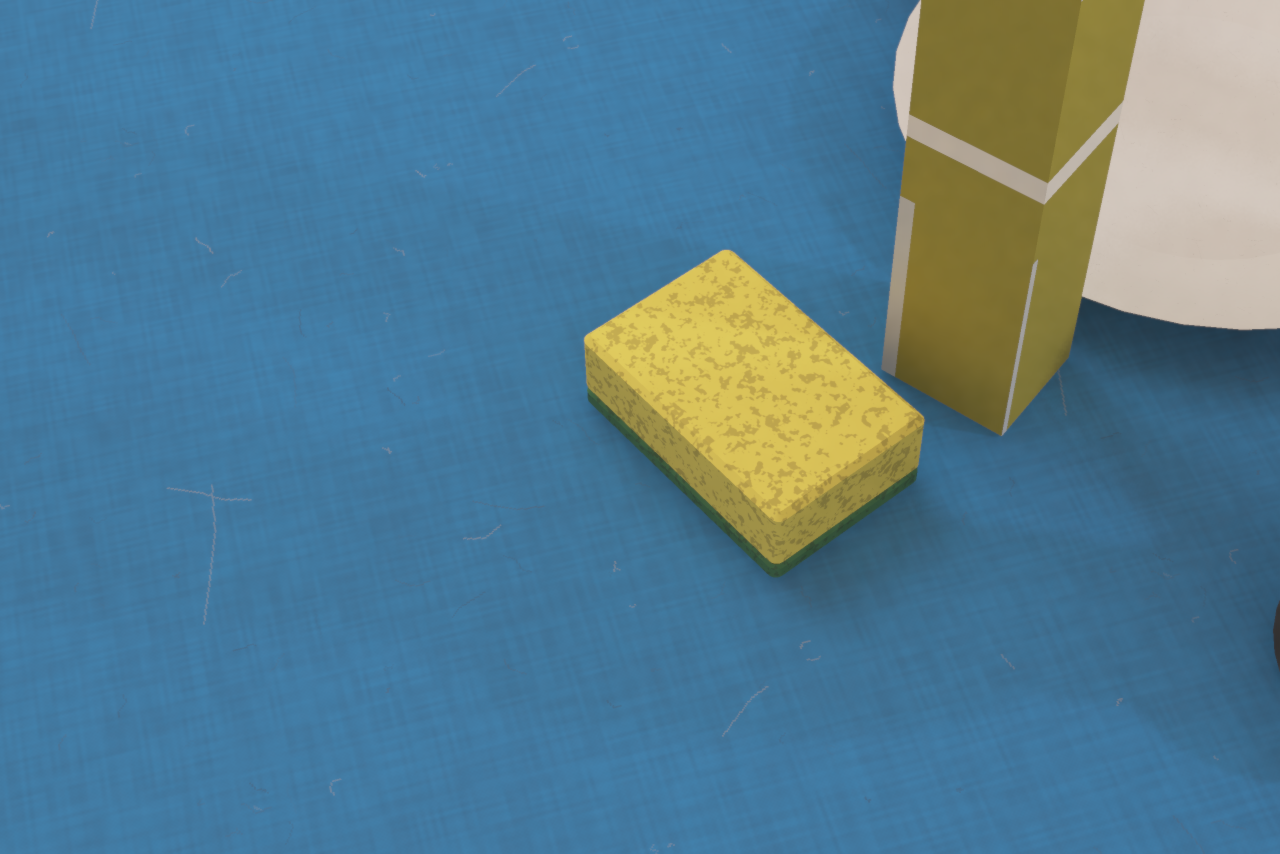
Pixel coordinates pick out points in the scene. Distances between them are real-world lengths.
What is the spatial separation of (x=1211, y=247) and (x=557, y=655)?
25.3 cm

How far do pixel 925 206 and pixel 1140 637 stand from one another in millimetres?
135

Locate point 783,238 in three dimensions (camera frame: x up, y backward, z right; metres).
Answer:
(0.061, -0.701, 0.047)

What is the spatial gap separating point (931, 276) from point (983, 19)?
3.90 inches

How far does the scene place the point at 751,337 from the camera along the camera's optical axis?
636 millimetres

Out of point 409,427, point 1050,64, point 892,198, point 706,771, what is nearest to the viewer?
point 1050,64

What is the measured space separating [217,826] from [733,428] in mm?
179

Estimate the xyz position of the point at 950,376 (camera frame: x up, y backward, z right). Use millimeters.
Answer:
(15, -645, 93)

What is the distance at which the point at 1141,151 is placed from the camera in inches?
28.23

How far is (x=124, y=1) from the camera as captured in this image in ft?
2.556

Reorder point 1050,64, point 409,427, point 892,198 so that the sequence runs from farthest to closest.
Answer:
point 892,198 → point 409,427 → point 1050,64

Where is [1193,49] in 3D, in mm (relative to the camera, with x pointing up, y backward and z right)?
(130, -747, 191)

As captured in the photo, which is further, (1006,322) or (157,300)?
(157,300)

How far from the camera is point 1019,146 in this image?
22.12 inches

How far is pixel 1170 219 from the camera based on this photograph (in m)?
0.698

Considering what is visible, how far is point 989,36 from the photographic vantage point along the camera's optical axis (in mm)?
543

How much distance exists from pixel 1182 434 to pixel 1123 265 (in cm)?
6.1

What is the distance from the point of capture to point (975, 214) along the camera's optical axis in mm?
590

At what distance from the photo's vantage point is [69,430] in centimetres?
65.8

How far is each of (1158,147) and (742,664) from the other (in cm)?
24.4

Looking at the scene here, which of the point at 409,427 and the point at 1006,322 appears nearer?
the point at 1006,322

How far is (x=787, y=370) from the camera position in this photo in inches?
24.71
